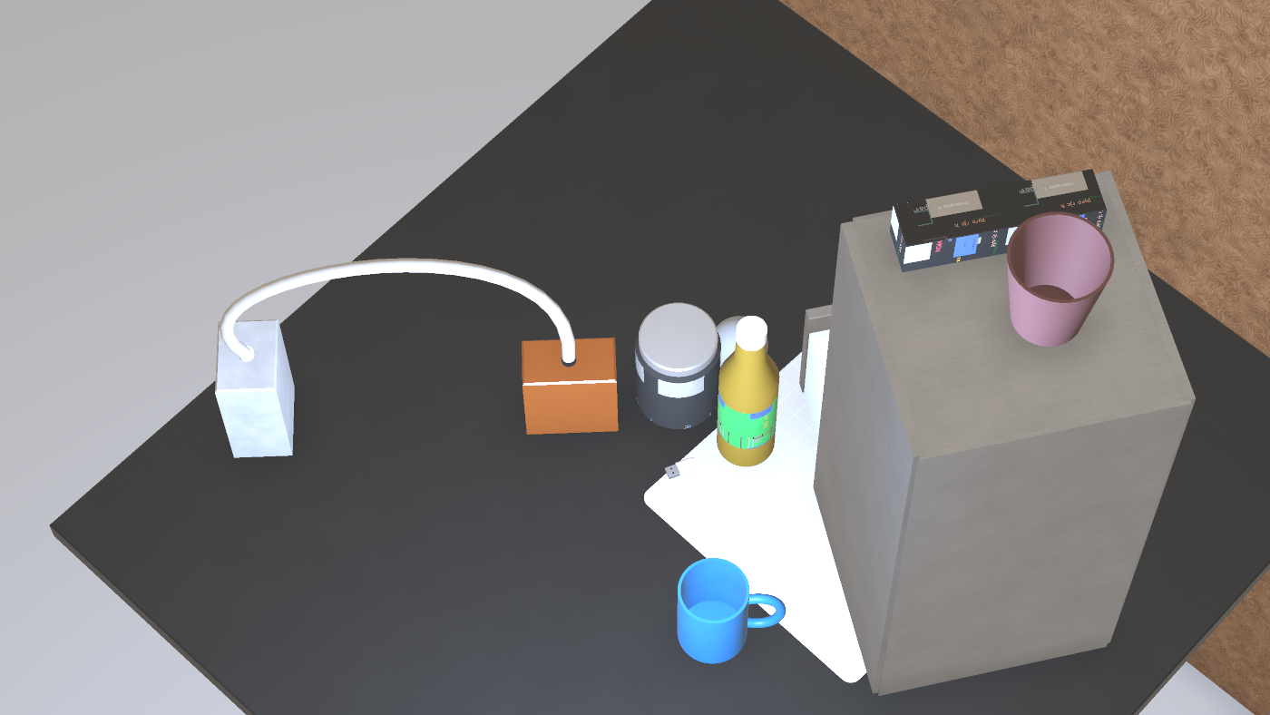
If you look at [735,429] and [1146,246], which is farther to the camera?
[1146,246]

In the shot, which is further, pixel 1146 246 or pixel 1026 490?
pixel 1146 246

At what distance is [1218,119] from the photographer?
2.758 metres

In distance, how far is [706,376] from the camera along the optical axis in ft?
9.064

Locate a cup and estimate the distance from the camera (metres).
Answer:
(1056, 275), 2.325 metres

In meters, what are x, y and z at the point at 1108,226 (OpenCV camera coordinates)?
(0.410, -0.113, 2.369)

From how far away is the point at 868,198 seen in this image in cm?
298.5

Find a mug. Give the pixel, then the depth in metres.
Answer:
(718,610), 2.741 metres

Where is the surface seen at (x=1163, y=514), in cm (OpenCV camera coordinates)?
(53.8, 15.9, 279.3)

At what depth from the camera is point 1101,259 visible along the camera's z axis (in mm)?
2265

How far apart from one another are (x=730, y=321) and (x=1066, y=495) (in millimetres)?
558

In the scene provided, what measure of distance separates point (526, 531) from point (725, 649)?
24.8cm

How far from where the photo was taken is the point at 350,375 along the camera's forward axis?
2882 mm

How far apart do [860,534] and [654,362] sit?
0.297 metres

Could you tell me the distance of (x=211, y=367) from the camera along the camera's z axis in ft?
12.702

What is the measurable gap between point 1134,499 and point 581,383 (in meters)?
0.602

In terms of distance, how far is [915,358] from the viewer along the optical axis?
7.567ft

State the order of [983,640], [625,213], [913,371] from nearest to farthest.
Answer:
[913,371], [983,640], [625,213]

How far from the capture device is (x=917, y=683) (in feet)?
8.834
